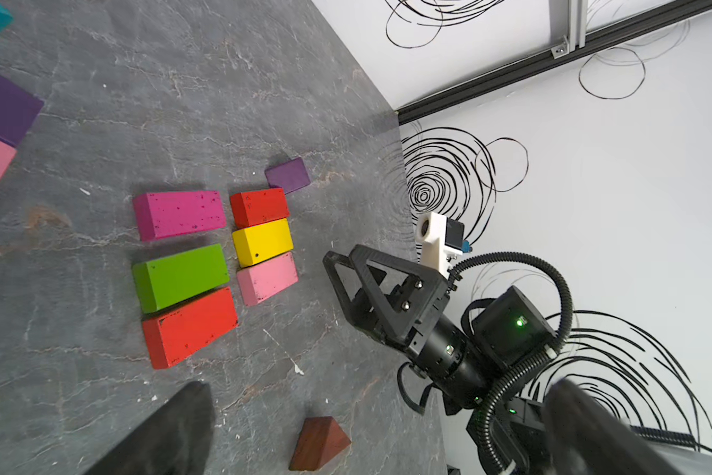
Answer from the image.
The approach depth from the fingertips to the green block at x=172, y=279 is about 12.2 centimeters.
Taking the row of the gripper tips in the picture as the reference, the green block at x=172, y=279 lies above it.
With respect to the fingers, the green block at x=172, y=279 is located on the left.
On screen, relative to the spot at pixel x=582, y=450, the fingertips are higher.
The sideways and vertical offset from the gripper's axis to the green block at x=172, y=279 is 13.2 centimeters left and 6.4 centimeters down.
